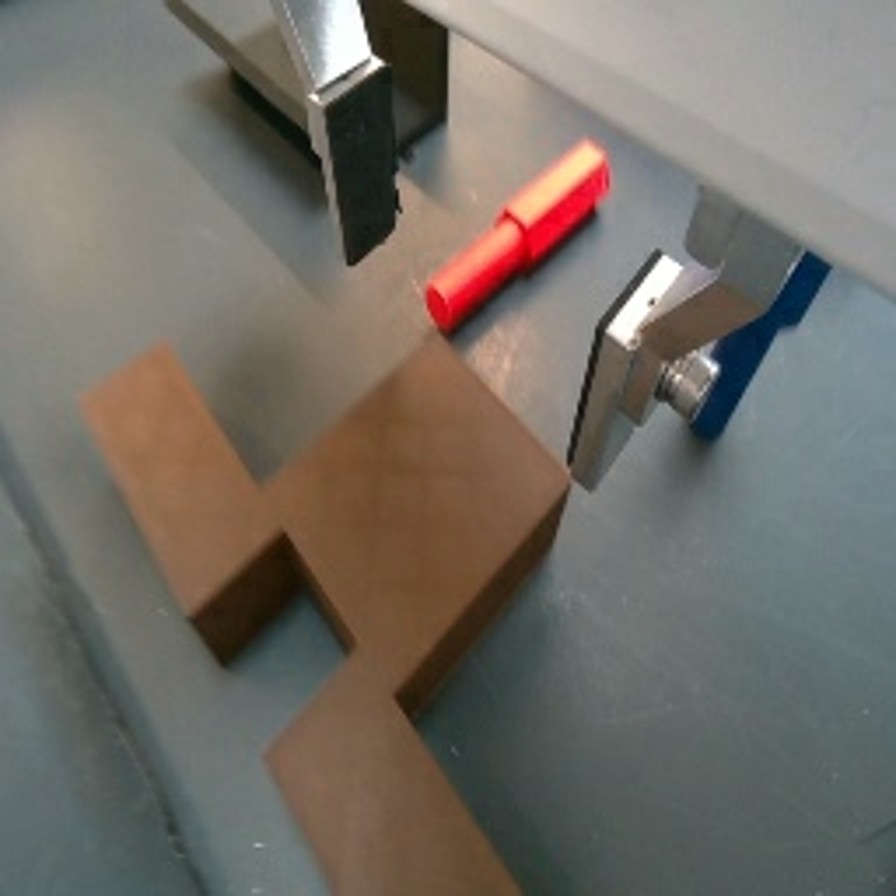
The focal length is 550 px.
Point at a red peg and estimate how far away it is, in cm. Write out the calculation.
Location: (516, 232)
Edge pixels: (436, 318), (605, 156)
Size in pixels = √((605 − 436)² + (318 − 156)²) = 234 px
Actual size ≈ 10.0 cm
Depth = focal length × actual size / size in pixels = 550 × 10.0 / 234 = 23.5 cm
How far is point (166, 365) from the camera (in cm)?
17.8
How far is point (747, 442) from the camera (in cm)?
20.4
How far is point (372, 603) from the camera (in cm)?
14.4
